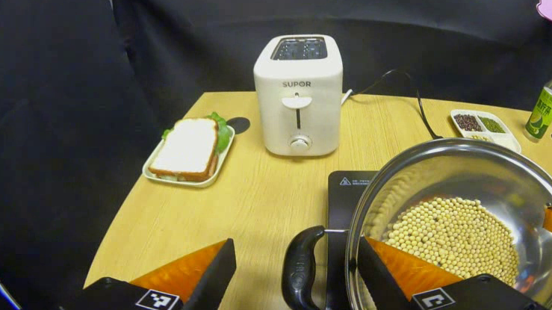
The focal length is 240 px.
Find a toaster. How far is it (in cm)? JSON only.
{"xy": [297, 70], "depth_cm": 28.0}
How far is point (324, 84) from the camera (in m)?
0.281
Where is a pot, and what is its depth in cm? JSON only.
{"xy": [450, 167], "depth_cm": 21.1}
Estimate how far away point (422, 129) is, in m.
0.420
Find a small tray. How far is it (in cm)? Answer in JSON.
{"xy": [221, 157], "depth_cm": 35.2}
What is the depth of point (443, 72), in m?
0.544
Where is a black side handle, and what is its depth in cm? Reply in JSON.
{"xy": [300, 257], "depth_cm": 14.6}
